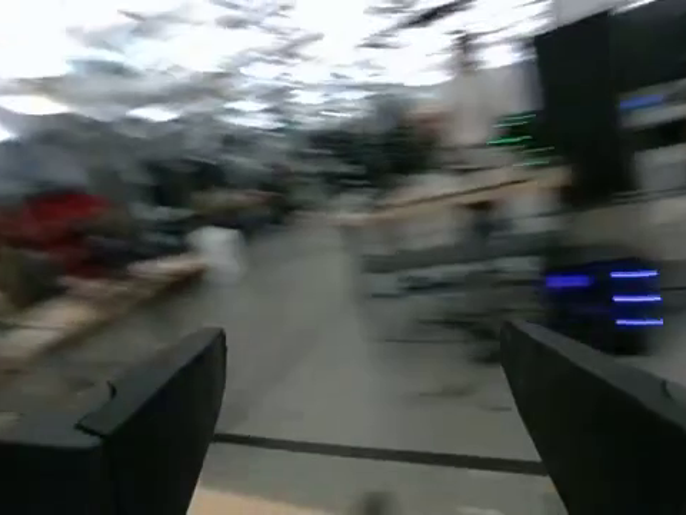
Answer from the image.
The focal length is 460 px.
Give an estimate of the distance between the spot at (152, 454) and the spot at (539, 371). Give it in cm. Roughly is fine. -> 7 cm
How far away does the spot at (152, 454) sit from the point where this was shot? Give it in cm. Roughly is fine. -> 7 cm
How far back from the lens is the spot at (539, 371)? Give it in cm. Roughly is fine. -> 9 cm
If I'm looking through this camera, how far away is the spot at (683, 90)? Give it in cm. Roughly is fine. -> 224 cm
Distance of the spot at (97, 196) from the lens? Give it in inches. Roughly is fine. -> 190 in
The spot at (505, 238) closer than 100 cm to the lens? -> No
